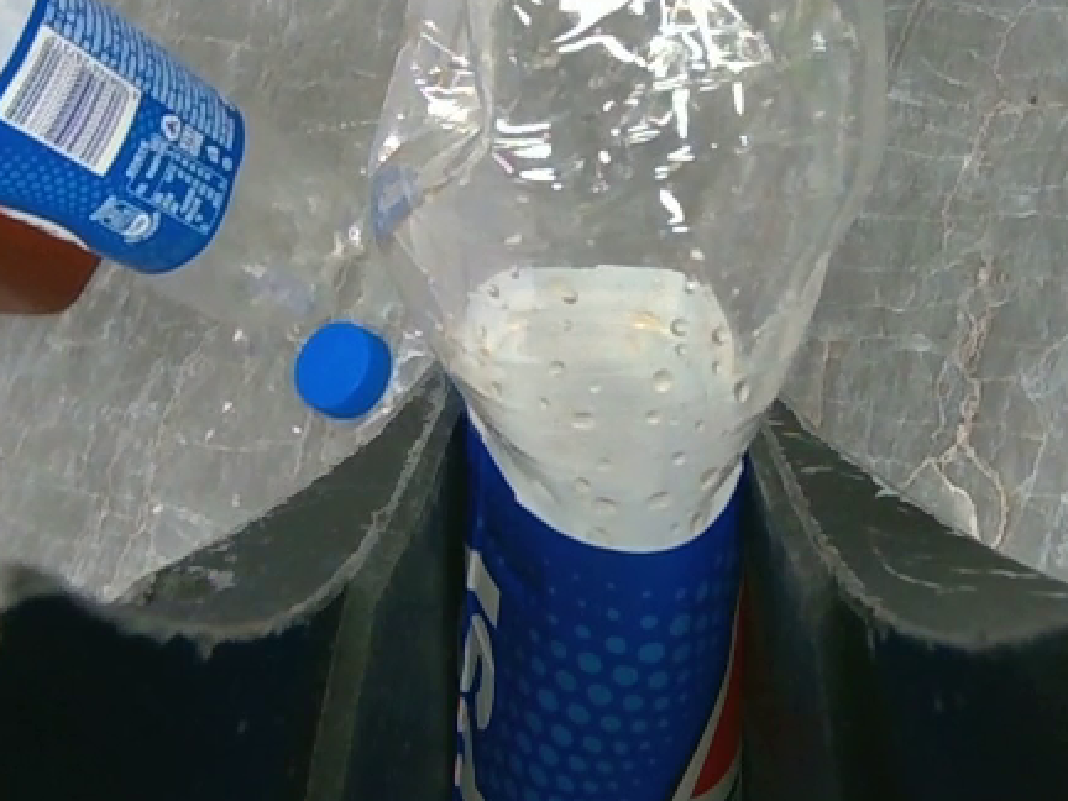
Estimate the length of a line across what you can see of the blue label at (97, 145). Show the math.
Physical size ≈ 5.4 cm
Edges: (52, 221), (158, 45)
Size in pixels = √((158 − 52)² + (221 − 45)²) = 205 px
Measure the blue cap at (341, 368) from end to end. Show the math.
Physical size ≈ 3.2 cm
Edges: (300, 348), (384, 390)
Size in pixels = √((384 − 300)² + (390 − 348)²) = 94 px
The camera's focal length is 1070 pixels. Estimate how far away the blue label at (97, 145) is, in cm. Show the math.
Depth = focal length × physical size / size in pixels = 1070 × 5.4 / 205 = 28.2 cm
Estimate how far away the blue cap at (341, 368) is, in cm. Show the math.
Depth = focal length × physical size / size in pixels = 1070 × 3.2 / 94 = 36.4 cm
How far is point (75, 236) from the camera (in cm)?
28.7
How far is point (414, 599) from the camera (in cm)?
8.6
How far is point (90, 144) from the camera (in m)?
0.269
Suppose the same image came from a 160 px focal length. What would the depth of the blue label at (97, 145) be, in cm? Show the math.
Depth = focal length × physical size / size in pixels = 160 × 5.4 / 205 = 4.2 cm
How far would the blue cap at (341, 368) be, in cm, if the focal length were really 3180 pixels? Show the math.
Depth = focal length × physical size / size in pixels = 3180 × 3.2 / 94 = 108.3 cm
